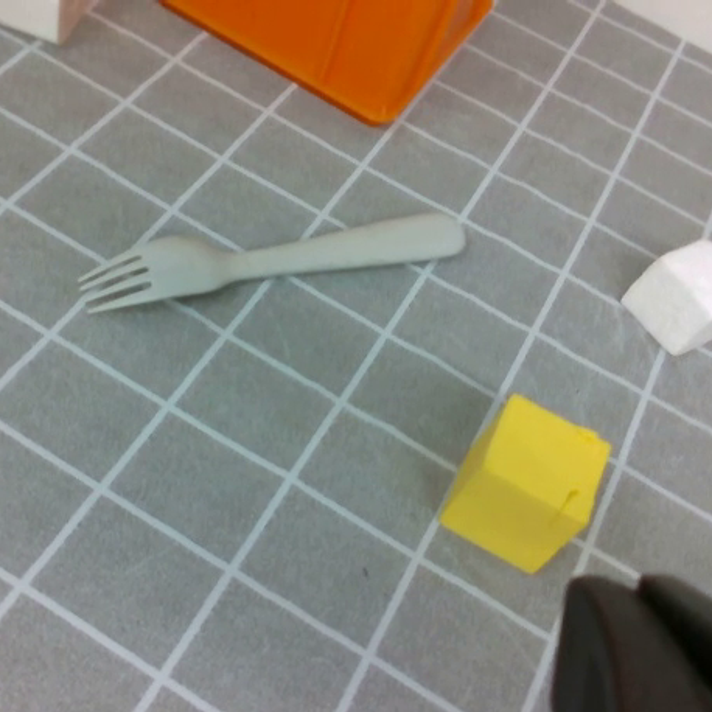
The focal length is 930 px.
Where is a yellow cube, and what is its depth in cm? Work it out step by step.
Location: (527, 482)
Endpoints: (491, 554), (564, 420)
Size in pixels = sqrt((564 - 491)^2 + (554 - 420)^2) = 153 px
Actual size: about 4.9 cm
Depth = focal length * actual size / size in pixels = 930 * 4.9 / 153 = 29.8 cm
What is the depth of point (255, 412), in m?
0.319
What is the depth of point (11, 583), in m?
0.271
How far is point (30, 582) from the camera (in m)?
0.272
